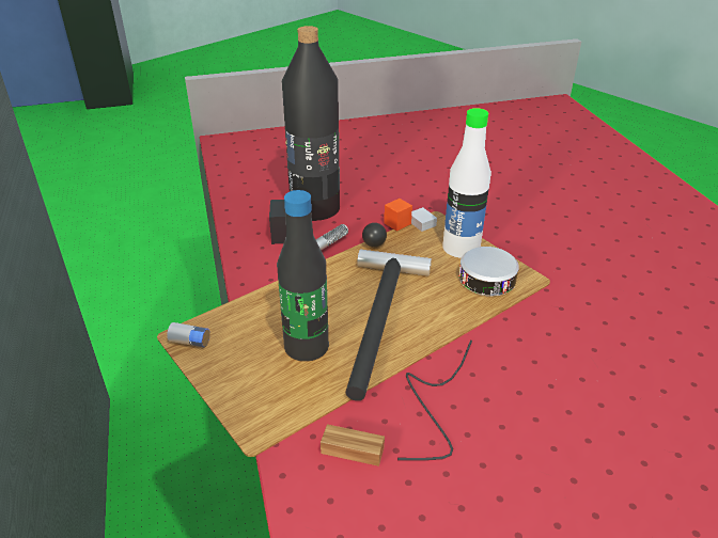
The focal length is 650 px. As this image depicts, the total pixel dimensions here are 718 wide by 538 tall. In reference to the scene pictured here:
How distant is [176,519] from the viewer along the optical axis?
4.910 feet

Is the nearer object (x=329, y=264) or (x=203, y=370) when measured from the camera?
(x=203, y=370)

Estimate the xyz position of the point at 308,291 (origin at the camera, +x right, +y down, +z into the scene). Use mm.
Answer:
(-61, 27, 782)

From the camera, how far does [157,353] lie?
192.3cm

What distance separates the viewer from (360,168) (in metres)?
1.275

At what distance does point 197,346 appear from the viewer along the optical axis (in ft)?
2.838

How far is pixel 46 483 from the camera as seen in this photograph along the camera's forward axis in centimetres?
110.3

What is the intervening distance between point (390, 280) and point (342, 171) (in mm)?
385

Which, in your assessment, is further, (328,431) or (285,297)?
(285,297)

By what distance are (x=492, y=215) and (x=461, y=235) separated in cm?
15.6

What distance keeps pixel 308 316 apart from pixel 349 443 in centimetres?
16.6

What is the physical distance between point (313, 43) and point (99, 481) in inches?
44.02

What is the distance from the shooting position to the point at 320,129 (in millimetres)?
1025

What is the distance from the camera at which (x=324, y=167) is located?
1.067 m

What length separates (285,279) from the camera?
0.775 meters

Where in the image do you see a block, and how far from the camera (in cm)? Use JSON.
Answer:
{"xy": [353, 444], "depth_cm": 72.4}

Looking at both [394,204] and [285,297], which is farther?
[394,204]

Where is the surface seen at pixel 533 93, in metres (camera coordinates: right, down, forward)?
(0.412, -0.414, 1.546)

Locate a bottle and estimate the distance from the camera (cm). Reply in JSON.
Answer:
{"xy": [468, 189], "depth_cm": 96.0}
